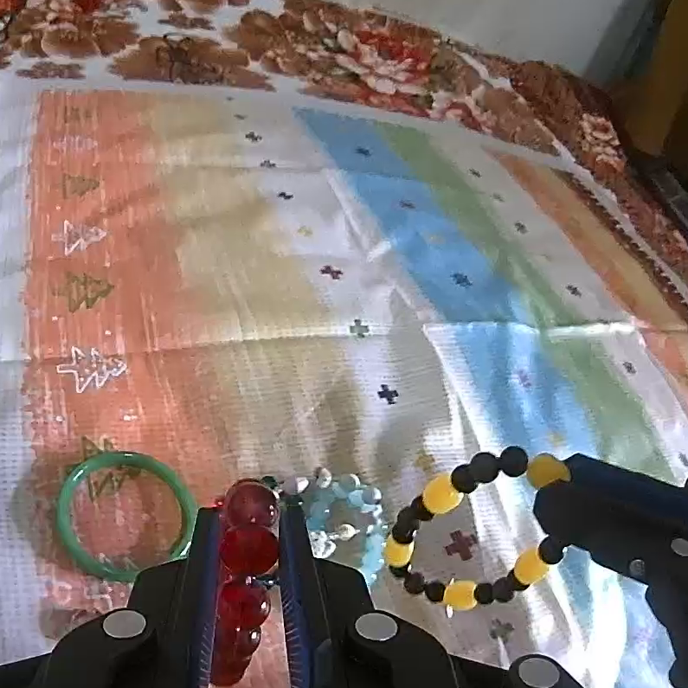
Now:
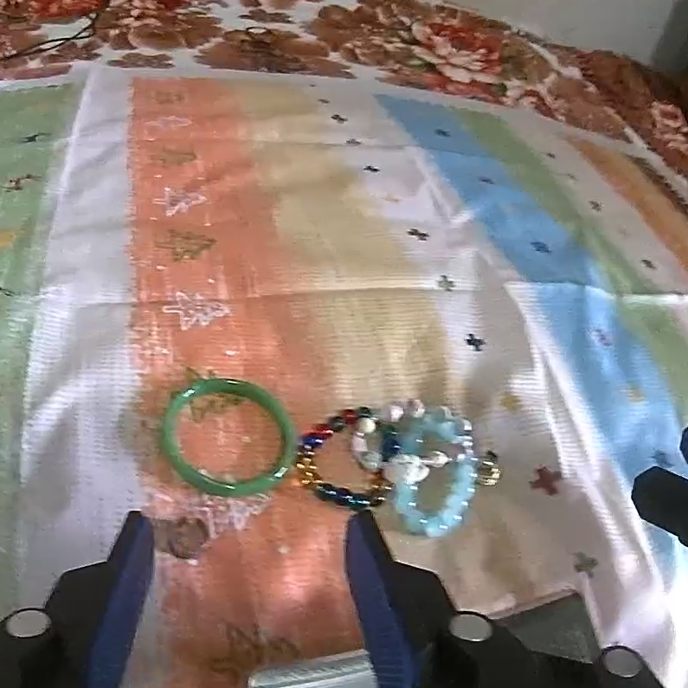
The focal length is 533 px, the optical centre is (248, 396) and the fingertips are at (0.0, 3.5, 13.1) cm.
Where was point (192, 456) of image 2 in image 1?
[89, 539]
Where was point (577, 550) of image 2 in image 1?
[493, 617]
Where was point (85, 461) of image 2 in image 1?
out of view
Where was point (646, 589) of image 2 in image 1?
[563, 648]
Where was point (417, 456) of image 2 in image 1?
[324, 531]
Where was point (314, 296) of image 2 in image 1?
[218, 349]
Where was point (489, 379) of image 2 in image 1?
[402, 437]
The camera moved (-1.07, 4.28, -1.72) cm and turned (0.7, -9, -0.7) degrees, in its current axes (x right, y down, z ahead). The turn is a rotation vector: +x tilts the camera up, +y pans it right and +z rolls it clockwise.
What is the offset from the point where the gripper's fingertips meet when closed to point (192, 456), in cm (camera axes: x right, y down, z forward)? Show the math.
In image 1: (89, 539)
Lens distortion: too large to triangulate
Depth ≈ 27.8 cm
Right of the camera = (x − centre x) × depth / focal length = (192 − 248) × 27.8 / 533 = -2.9 cm
Down from the camera = (y − centre y) × depth / focal length = (456 − 396) × 27.8 / 533 = 3.1 cm
Offset = (right, down, depth) − fingertips = (-2.9, 3.1, 27.8) − (0.0, 3.5, 13.1) = (-2.9, -0.4, 14.7) cm
Would the fingertips close on that exact spot? no
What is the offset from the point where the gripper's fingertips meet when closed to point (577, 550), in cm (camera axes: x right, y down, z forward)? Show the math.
In image 1: (493, 617)
Lens distortion: too large to triangulate
Depth ≈ 25.4 cm
Right of the camera ≈ 18.9 cm
Down from the camera ≈ 8.9 cm
Offset = (right, down, depth) − fingertips = (18.9, 8.9, 25.4) − (0.0, 3.5, 13.1) = (18.9, 5.4, 12.3) cm
Would the fingertips close on that exact spot? no
